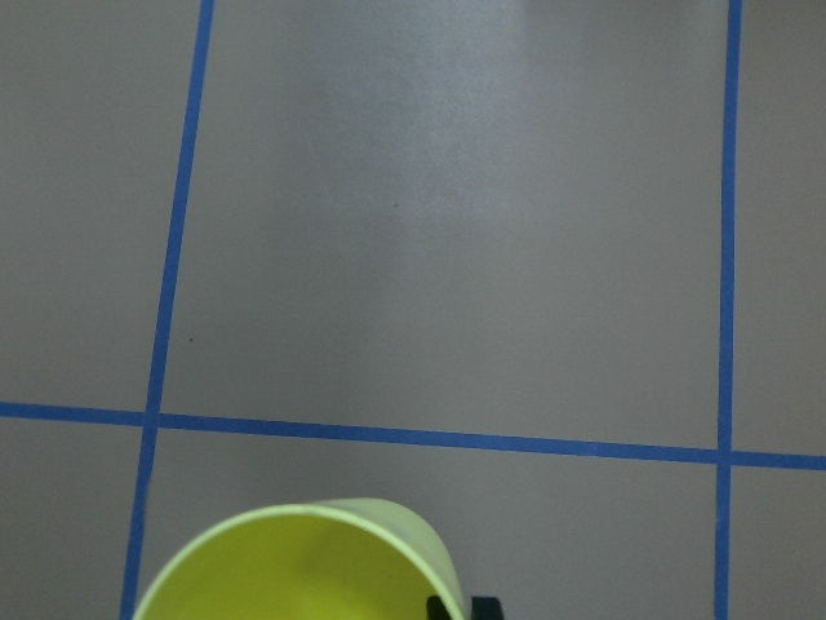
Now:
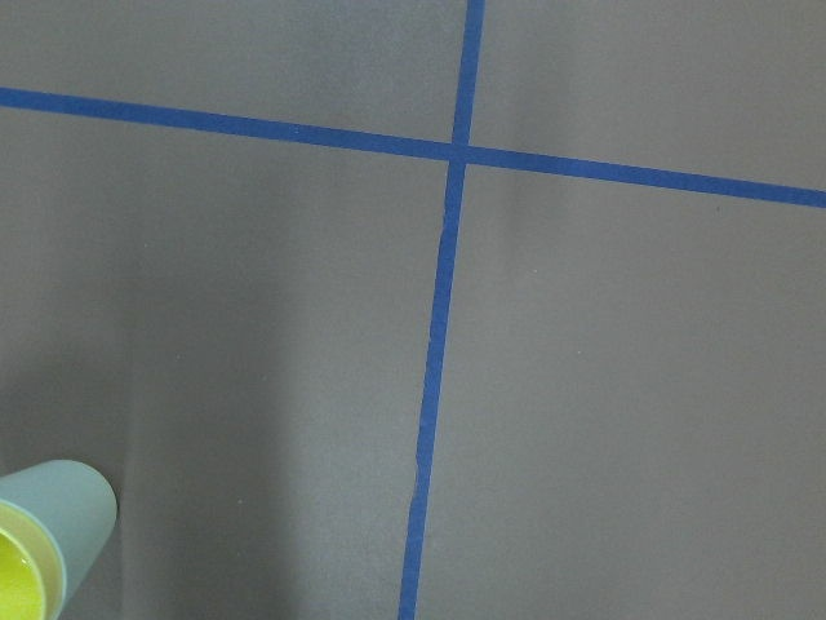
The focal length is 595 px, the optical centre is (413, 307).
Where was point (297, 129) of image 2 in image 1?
[595, 446]
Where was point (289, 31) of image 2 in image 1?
[584, 370]
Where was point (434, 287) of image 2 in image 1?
[714, 572]
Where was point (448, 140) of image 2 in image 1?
[715, 447]
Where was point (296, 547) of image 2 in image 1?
out of view
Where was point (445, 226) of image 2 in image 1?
[719, 519]
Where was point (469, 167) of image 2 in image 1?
[733, 467]
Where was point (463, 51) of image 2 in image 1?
[720, 375]
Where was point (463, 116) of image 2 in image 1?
[725, 427]
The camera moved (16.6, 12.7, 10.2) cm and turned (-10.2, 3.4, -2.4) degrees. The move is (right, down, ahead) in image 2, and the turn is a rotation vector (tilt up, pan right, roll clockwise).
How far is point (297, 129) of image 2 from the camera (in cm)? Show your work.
Match in image 1: (595, 446)
Lens distortion: small
Without the rotation = (595, 446) rotated by (10.2, -3.4, 2.4) degrees = (549, 343)
Shift in x = 549 - 297 = 252 px
Pixels from centre = 549 - 413 = 136 px
Depth = (focal length * move right - pixels from centre * move ahead) / shift = (595 * 16.6 - 136 * 10.2) / 252 = (9877 - 1387.2) / 252 = 8489.8 / 252 = 33.7 cm
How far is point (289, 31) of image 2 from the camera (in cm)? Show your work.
Match in image 1: (584, 370)
Lens distortion: small
Without the rotation = (584, 370) rotated by (10.2, -3.4, 2.4) degrees = (545, 270)
Shift in x = 545 - 289 = 256 px
Pixels from centre = 545 - 413 = 132 px
Depth = (focal length * move right - pixels from centre * move ahead) / shift = (595 * 16.6 - 132 * 10.2) / 256 = (9877 - 1346.4) / 256 = 8530.6 / 256 = 33.3 cm
